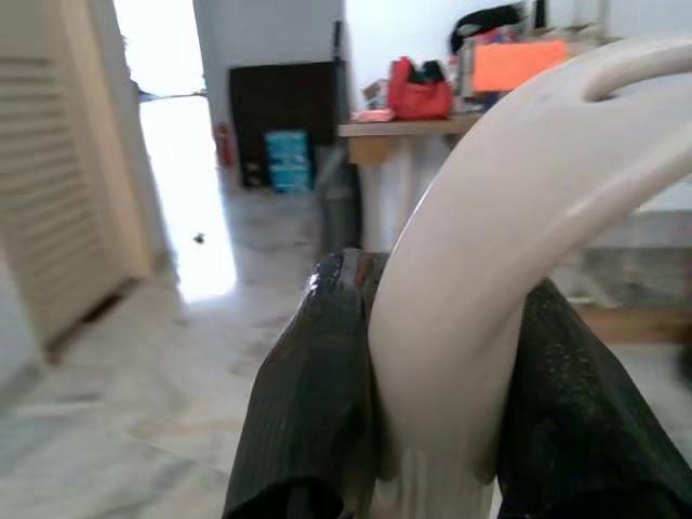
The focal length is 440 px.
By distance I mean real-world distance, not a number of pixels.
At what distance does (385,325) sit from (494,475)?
0.031 meters

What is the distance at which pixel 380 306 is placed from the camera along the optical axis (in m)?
0.061

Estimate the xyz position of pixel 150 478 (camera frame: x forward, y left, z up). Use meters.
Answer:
(0.914, 0.412, -0.476)

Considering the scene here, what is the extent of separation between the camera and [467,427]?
0.061 meters

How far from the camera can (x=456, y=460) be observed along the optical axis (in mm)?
64

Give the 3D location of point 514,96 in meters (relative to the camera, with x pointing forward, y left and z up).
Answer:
(0.069, -0.027, 0.025)

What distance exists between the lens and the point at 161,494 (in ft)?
2.902

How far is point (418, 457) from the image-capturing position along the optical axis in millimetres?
64

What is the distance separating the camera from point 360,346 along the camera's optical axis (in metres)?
0.063

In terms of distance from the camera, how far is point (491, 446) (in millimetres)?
64

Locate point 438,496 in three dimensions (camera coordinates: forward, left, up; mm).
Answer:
(69, -15, -39)

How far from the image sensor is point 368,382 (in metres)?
0.061

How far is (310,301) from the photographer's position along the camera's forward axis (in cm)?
7.2
